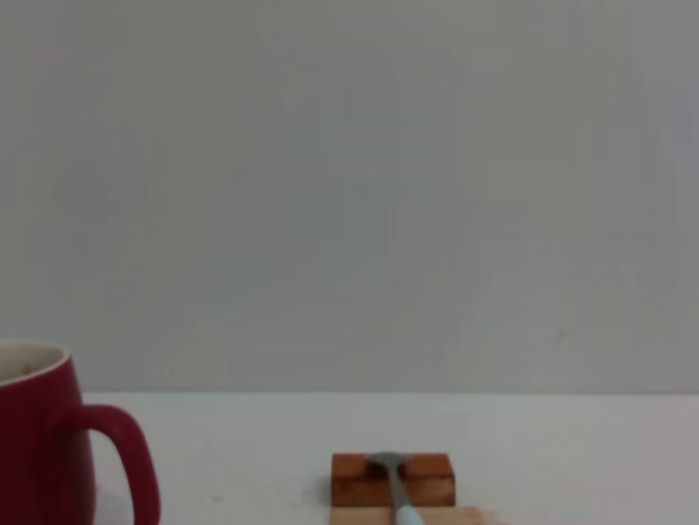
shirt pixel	Shirt not found.
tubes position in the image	No tubes visible.
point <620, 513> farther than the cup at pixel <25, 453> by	8.2 centimeters.
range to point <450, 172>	49.9 centimeters.
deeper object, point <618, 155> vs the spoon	Point <618, 155>.
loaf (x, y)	No loaf in view.
